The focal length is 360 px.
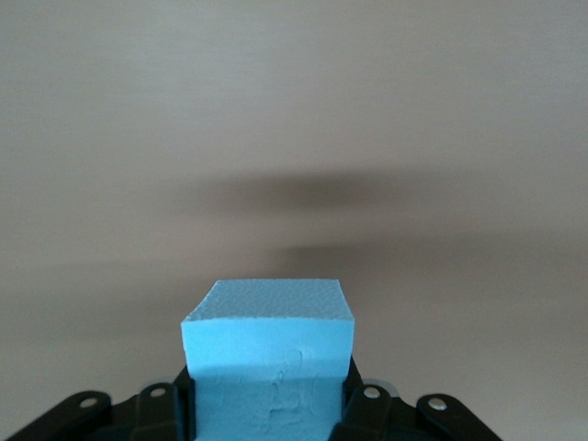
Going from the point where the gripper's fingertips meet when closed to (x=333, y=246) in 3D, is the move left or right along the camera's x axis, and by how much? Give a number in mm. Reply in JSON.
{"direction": "right", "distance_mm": 40}

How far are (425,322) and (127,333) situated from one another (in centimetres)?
25.1

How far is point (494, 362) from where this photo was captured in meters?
0.316

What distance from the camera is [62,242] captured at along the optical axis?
0.889 ft

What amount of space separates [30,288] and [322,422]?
10.61 inches

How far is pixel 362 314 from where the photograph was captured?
0.983ft

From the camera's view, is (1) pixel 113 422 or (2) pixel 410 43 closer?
(1) pixel 113 422

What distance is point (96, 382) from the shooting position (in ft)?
0.995

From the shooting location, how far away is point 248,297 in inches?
5.28

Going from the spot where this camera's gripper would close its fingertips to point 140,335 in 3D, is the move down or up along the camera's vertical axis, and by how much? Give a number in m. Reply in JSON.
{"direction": "down", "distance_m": 0.032}

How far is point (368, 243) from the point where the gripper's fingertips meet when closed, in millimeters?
145

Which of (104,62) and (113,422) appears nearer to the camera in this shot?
(113,422)

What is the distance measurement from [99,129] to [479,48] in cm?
27.3

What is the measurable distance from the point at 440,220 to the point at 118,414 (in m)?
0.248

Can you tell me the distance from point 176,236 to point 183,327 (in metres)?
0.173

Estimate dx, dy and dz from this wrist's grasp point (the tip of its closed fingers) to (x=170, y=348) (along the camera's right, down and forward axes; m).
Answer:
(-0.096, 0.042, 0.134)

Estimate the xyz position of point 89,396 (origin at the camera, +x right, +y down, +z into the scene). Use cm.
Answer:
(-6.4, 5.3, 11.0)

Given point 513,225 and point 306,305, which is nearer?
point 306,305

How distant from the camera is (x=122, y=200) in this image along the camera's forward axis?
0.265 meters

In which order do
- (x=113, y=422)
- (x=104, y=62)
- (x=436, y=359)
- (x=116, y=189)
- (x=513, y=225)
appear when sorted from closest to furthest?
(x=113, y=422)
(x=104, y=62)
(x=116, y=189)
(x=513, y=225)
(x=436, y=359)

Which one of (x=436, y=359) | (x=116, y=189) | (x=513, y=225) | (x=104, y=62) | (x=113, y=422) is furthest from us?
(x=436, y=359)

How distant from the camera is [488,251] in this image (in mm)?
289

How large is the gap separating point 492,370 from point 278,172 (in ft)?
0.855

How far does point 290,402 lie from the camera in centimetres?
11.9

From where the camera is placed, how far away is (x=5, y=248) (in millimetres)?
269

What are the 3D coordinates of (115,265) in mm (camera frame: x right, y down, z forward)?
(-142, 33, 277)

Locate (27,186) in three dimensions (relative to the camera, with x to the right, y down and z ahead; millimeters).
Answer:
(-196, -28, 257)
